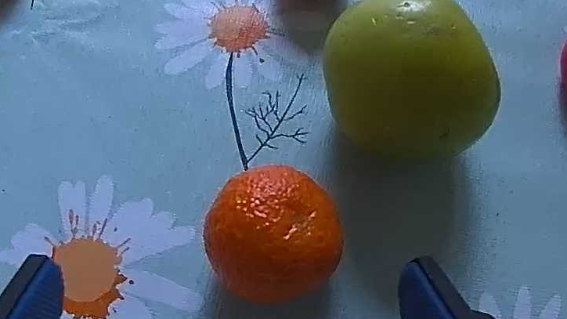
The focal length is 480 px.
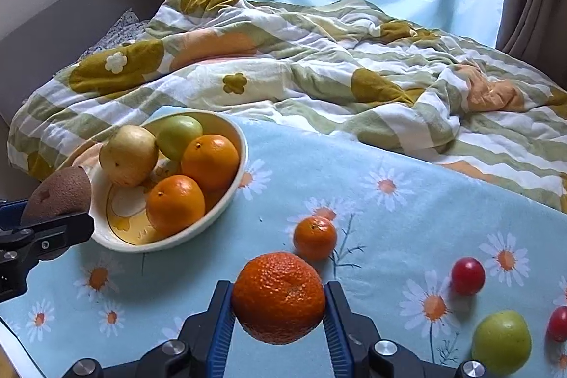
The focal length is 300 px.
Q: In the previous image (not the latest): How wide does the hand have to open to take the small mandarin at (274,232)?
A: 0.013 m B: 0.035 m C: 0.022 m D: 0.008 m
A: B
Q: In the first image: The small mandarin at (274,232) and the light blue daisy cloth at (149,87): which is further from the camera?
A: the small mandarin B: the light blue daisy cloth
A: B
